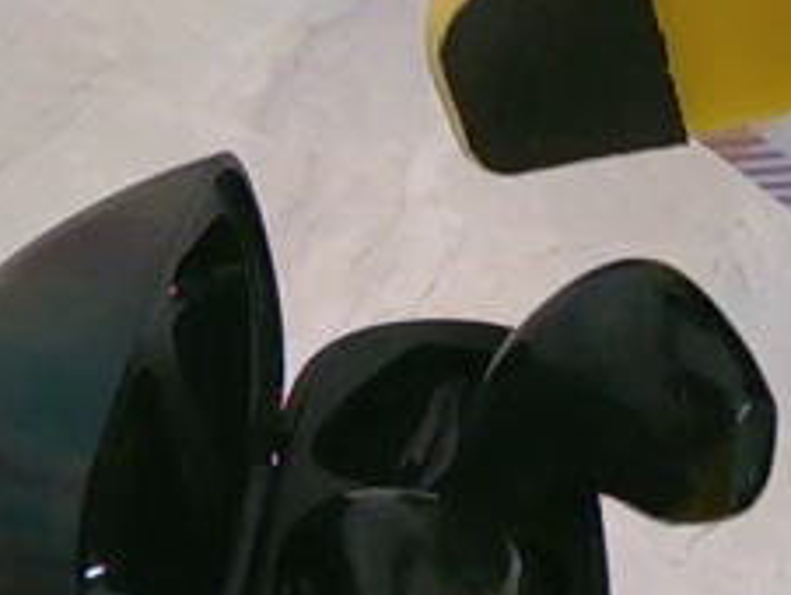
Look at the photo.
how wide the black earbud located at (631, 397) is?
About 1.7 centimetres.
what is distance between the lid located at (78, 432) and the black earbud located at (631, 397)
About 3.0 centimetres.
